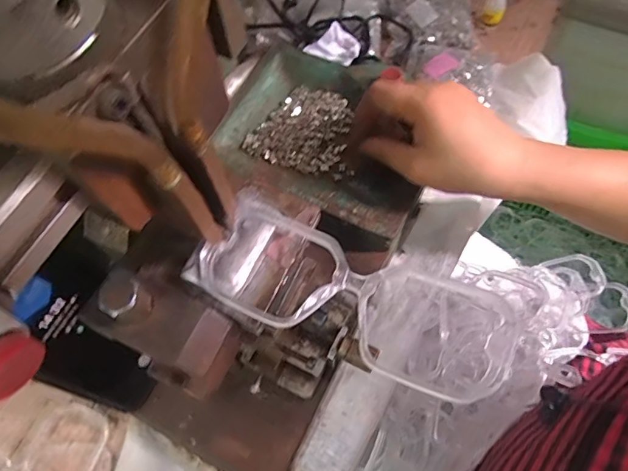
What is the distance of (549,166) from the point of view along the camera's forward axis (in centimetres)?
33.0

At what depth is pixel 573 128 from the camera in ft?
4.74

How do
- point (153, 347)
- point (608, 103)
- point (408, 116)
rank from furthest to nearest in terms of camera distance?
point (608, 103) > point (408, 116) > point (153, 347)

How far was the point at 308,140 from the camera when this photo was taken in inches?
17.29

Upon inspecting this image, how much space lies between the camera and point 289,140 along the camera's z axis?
436 millimetres

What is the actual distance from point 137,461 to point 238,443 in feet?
0.32

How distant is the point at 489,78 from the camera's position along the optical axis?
0.59 meters

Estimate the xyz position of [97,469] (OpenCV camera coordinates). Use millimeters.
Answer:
(-183, 198, 383)

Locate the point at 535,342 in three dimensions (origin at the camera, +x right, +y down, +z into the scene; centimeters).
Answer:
(23.5, 11.4, 48.0)

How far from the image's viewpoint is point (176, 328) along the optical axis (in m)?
0.21

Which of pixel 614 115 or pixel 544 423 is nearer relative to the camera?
pixel 544 423

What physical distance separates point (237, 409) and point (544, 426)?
0.716 feet

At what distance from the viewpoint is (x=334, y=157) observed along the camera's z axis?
0.43 m

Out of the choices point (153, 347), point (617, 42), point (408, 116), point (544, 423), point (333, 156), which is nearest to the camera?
point (153, 347)

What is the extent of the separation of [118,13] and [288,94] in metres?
0.35

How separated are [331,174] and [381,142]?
63 mm

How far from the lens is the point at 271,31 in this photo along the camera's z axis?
1.993 feet

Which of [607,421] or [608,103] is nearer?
[607,421]

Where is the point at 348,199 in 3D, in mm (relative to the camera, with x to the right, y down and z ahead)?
(30, -32, 395)

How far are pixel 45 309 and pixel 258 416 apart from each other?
0.17 meters

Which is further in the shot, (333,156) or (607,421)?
(333,156)

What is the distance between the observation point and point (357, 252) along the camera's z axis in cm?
39.6

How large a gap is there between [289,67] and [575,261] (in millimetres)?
405
